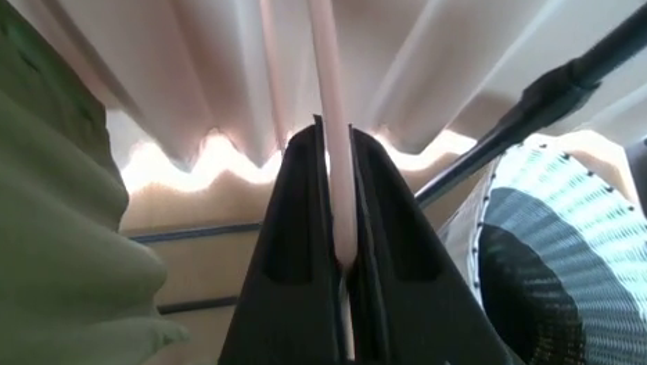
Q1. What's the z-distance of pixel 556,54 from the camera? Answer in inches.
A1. It's 29 in away.

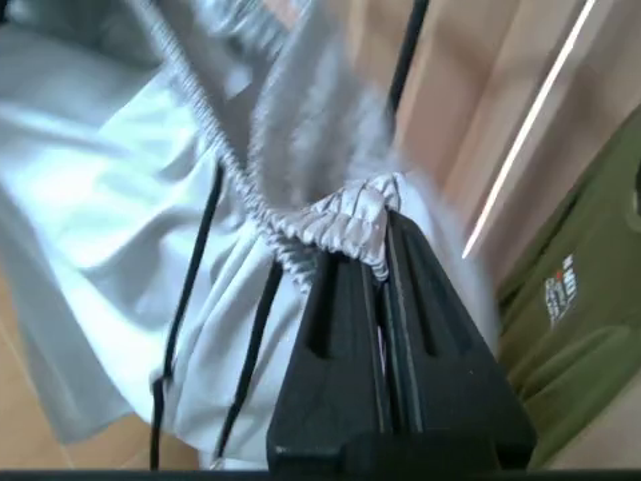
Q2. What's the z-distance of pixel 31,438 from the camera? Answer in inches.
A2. It's 41 in away.

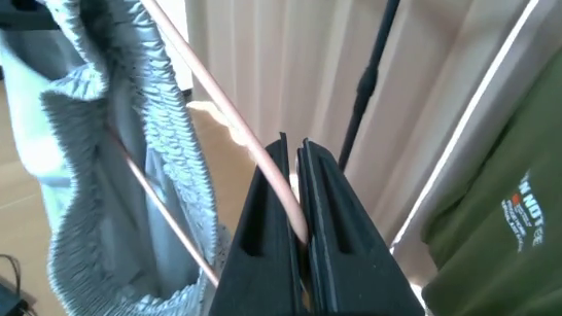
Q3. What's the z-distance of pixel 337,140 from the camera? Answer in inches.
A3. It's 46 in away.

